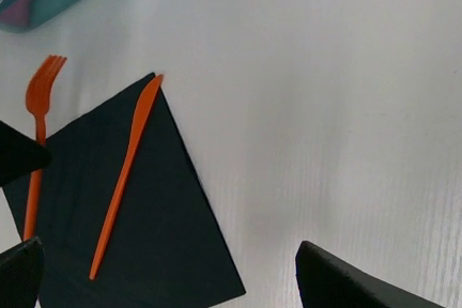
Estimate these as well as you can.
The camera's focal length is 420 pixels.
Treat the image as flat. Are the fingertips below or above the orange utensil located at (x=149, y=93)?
below

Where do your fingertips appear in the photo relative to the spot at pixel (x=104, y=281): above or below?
above

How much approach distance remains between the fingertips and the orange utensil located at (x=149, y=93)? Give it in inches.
8.2 inches

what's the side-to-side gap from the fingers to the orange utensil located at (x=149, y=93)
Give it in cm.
2.1 centimeters left

